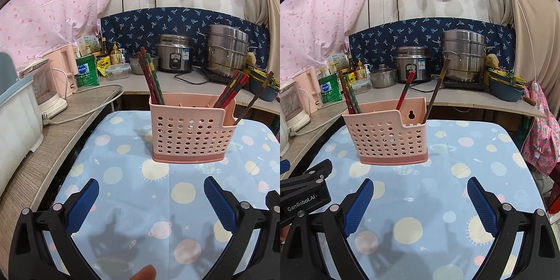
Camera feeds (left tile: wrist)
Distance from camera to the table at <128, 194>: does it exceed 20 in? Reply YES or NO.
NO
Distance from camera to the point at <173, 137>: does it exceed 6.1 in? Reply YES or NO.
YES
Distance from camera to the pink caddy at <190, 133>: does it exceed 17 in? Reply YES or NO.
NO
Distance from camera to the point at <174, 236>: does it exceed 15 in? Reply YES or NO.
NO
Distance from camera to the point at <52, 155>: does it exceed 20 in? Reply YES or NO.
NO
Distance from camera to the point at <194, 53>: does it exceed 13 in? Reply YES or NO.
YES
